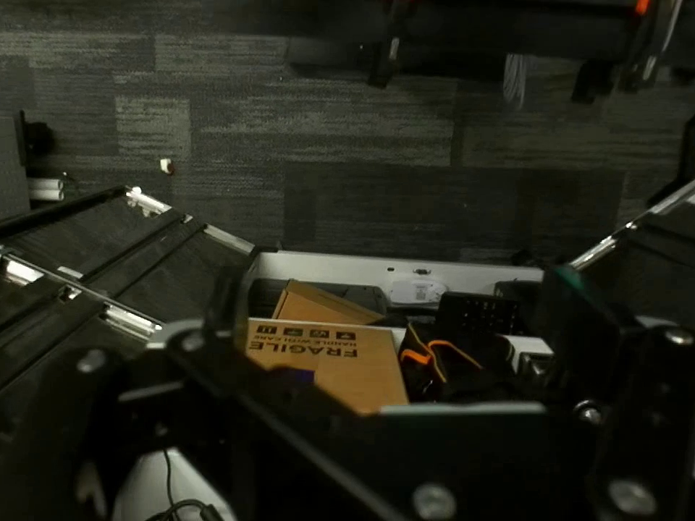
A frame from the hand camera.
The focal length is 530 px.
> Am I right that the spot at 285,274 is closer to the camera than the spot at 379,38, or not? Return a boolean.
False
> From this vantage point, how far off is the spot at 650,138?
146 cm
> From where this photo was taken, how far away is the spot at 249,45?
140 cm
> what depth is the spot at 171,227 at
125 cm
